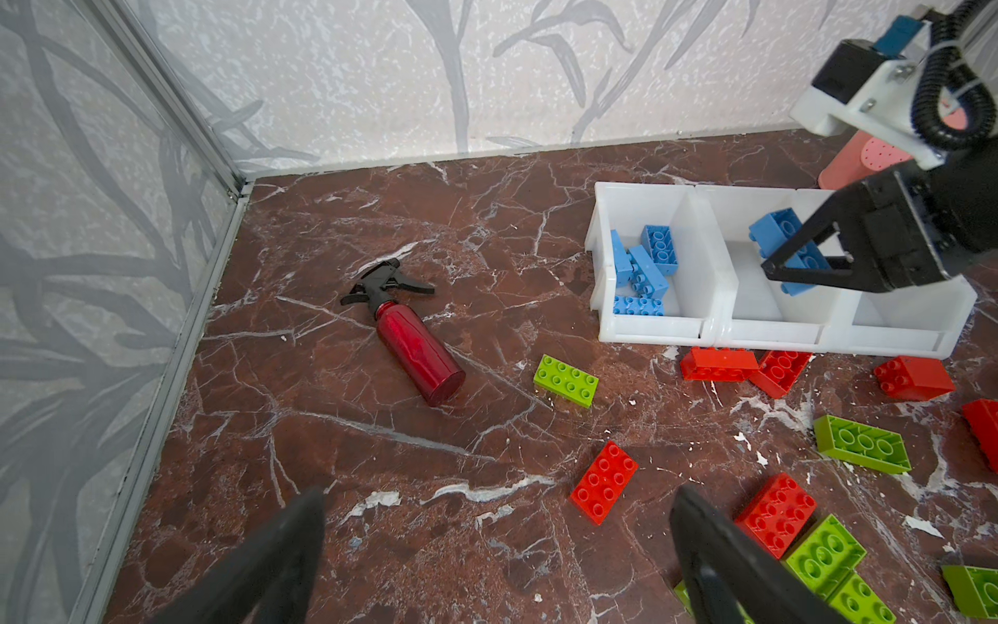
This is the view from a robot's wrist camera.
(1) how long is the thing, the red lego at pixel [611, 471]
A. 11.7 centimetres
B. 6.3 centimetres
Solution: B.
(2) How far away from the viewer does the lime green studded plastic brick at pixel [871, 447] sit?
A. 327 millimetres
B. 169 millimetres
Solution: A.
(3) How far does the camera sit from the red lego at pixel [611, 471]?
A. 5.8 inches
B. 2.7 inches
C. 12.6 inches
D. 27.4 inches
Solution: C.
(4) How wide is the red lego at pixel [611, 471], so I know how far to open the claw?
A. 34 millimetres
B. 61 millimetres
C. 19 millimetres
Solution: A.
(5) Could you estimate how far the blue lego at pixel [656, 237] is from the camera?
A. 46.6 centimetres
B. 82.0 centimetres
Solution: A.
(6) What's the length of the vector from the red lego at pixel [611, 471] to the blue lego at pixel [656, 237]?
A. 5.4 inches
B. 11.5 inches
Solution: B.
